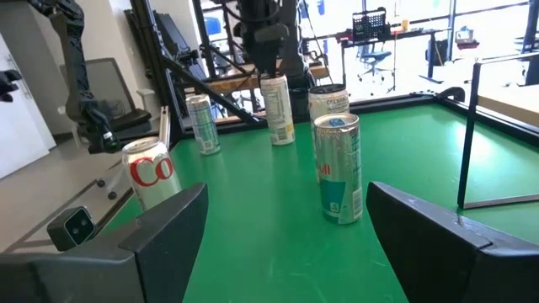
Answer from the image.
The maximum extent of the blue-tabbed can at (338, 151) is roughly 0.144 m.
The blue-tabbed can at (338, 151) measures 0.052 m across.
Of the silver Diet Coke can at (146, 160) and the blue-tabbed can at (338, 151), the one nearer the lens is the blue-tabbed can.
